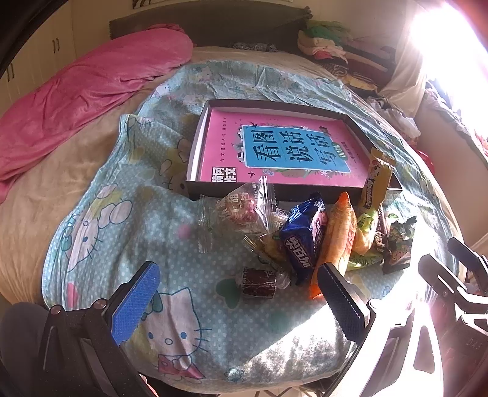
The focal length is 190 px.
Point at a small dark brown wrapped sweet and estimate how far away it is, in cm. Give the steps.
Position in the image: (259, 282)
Edges: (241, 281), (276, 286)
Span in pixels = sqrt((276 - 241)^2 + (286 - 281)^2) = 35 px
True span ≈ 2.9 cm
Depth = focal length * true span / span in pixels = 190 * 2.9 / 35 = 15.7 cm
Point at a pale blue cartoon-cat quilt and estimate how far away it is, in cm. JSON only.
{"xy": [128, 232], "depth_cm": 18.0}
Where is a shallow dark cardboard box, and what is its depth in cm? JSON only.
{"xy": [195, 159], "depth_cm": 22.9}
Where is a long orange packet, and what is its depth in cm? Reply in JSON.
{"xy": [339, 238], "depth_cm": 14.8}
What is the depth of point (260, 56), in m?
0.943
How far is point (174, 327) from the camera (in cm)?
13.9
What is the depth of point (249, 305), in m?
0.154
